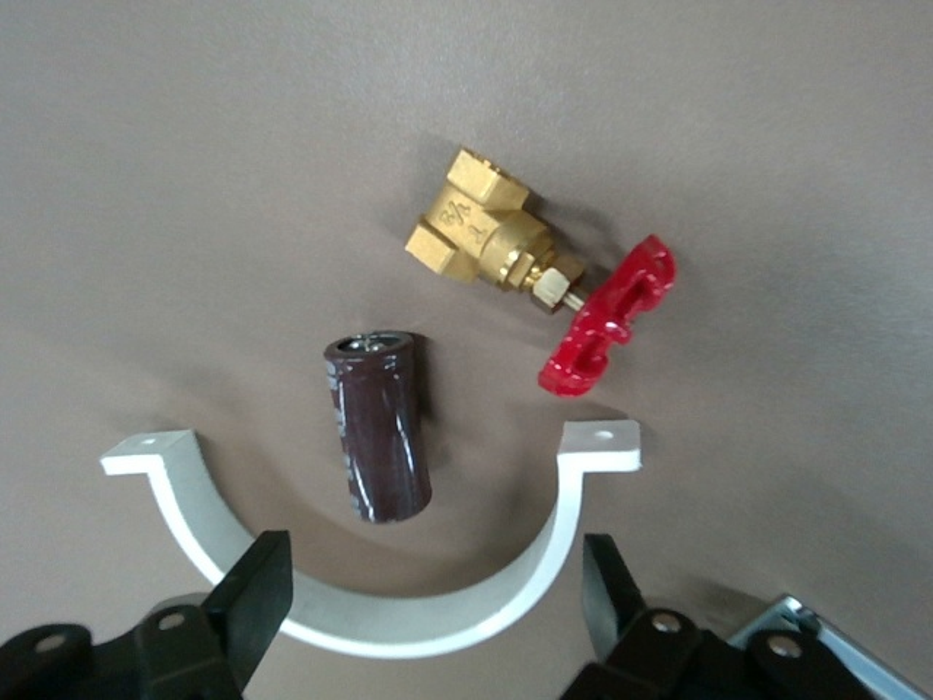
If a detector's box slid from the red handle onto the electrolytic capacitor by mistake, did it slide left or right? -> left
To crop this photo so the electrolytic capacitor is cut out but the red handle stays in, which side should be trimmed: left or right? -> left
